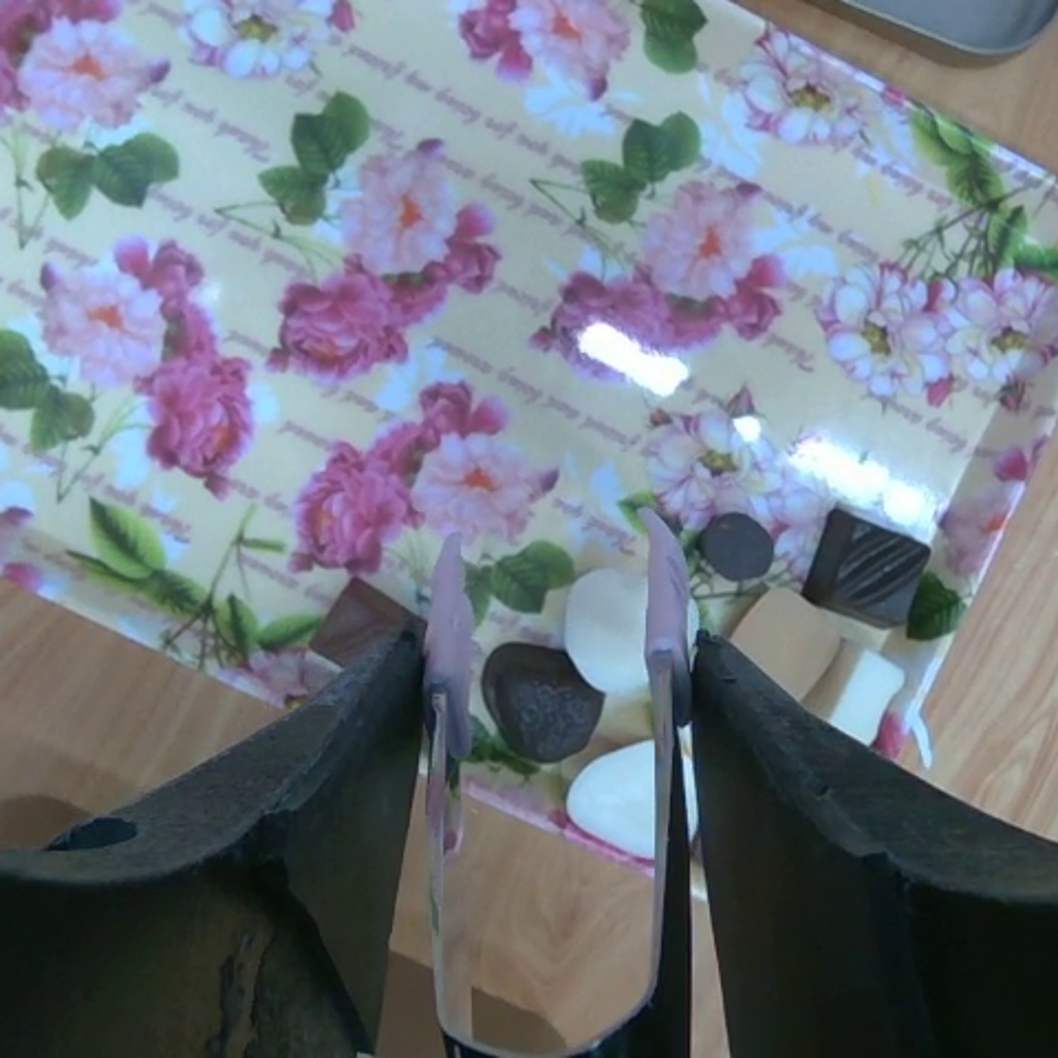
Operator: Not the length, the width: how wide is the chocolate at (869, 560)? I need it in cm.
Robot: 2.7 cm
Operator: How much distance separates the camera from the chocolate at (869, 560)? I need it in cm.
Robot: 24.9 cm
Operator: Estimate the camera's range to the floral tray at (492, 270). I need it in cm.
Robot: 25.5 cm
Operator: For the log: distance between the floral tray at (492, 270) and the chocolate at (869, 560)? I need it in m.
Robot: 0.126 m
